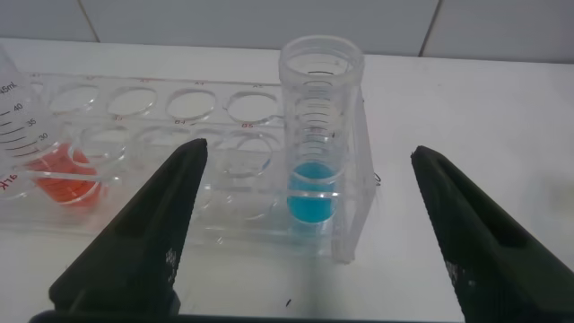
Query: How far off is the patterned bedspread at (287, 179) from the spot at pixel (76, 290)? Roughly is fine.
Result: There isn't a patterned bedspread in this view.
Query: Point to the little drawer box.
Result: I'd need a view that shows the little drawer box, and this one doesn't.
Query: What's the distance from my viewpoint to the blue tube? Roughly is fine.
Result: Its depth is about 15 cm.
Query: Are the camera and the spot at pixel (383, 293) separated by more than 38 cm? Yes or no?
Result: No.
